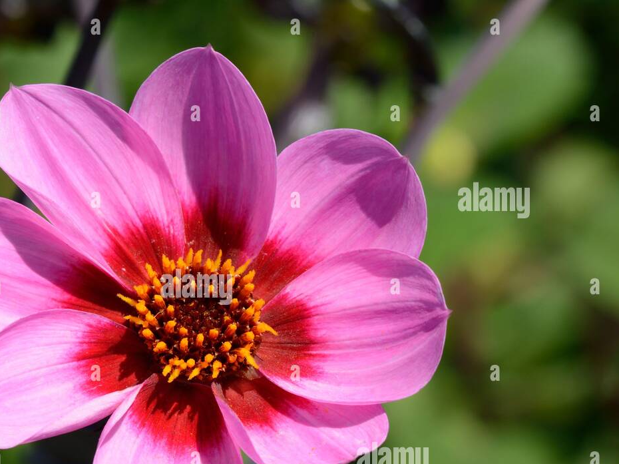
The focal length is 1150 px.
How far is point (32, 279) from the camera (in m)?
0.182
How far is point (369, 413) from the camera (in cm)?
17.4
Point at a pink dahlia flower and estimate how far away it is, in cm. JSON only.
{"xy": [182, 350], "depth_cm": 19.3}
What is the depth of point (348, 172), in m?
0.182
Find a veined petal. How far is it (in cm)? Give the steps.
Position in the image: (212, 148)
Opposite edges: (181, 52), (248, 255)
Apparent size = √((248 - 181)² + (255 - 52)²) = 214 px
Real size ≈ 3.4 cm
Depth = focal length × real size / apparent size = 1150 × 3.4 / 214 = 18.3 cm
